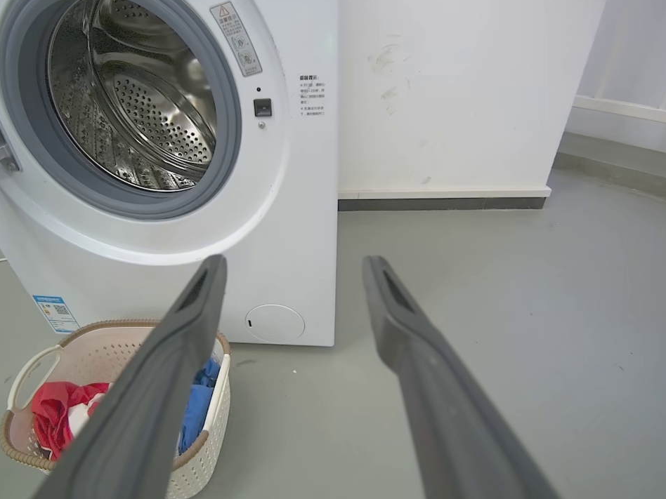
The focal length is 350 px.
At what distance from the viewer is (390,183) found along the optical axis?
113.8 centimetres

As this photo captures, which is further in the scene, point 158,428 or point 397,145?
point 397,145

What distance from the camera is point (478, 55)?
940 millimetres

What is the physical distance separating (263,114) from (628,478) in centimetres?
75.0

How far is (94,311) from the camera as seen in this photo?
63.8cm

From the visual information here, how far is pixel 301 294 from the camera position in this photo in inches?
23.92

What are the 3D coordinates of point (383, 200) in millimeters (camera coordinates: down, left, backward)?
(-162, -159, -1170)

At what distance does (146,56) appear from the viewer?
71.6cm

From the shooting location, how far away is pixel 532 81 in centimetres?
98.4

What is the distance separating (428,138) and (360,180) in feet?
0.75

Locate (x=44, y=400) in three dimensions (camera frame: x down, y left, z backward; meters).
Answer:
(0.213, 0.402, -0.432)

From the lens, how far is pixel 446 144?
3.517ft

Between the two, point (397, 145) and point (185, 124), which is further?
point (397, 145)

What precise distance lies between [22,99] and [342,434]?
0.71 m

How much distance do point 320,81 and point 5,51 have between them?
419 millimetres

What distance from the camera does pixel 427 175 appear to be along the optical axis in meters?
1.13

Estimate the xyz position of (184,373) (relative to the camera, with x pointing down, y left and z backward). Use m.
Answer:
(0.029, 0.034, -0.077)

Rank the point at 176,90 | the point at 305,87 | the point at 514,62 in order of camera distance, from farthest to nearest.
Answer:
the point at 514,62 > the point at 176,90 > the point at 305,87

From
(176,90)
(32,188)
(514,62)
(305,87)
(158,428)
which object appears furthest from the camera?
(514,62)

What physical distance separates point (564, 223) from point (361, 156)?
2.129 feet

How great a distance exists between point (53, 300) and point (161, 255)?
0.28 metres

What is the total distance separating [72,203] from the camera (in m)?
0.52

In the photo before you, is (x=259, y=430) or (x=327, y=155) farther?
(x=259, y=430)
